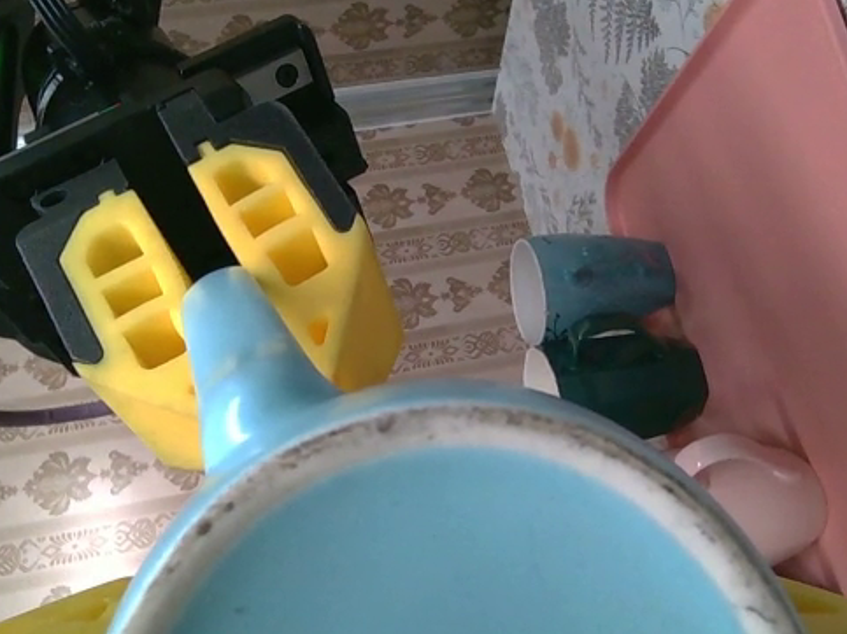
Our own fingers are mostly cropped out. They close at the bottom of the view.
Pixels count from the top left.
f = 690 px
axial distance tip to the pink tray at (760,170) - 319 mm
the light blue mug at (441,582) z-depth - 57 mm
horizontal and vertical end effector correction for the light blue mug at (441,582) - Left 1 mm and up 31 mm
the pink tray left/right of gripper - Right
